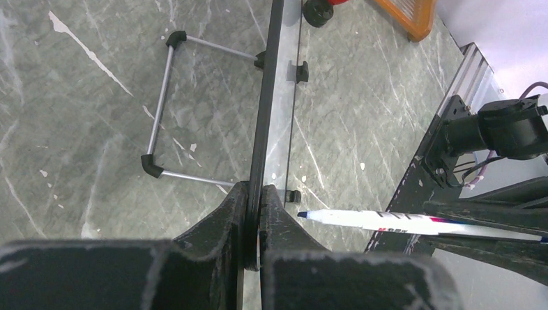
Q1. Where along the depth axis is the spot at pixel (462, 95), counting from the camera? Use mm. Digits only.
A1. 614

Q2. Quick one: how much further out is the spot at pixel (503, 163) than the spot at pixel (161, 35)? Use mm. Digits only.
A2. 324

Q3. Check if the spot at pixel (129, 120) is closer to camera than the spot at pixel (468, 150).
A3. yep

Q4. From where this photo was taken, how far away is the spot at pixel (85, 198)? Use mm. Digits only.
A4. 254

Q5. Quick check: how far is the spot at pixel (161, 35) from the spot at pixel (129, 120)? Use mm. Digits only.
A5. 101

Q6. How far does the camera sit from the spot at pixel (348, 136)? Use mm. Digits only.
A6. 428

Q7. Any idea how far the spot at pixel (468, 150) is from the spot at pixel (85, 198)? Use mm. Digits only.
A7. 556

